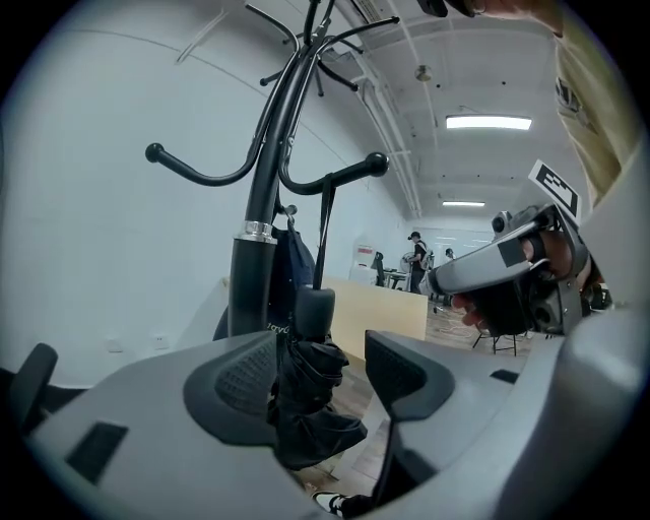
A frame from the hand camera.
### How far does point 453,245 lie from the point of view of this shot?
171.9 inches or so.

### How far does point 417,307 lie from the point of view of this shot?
28.5 inches or so.

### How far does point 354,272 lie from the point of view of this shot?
86.3 inches or so.

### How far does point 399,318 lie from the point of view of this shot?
22.8 inches or so.

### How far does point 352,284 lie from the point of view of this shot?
50.4 inches or so.

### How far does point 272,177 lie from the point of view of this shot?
6.4 inches or so.

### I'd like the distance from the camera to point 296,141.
I'd say 47.0 inches.

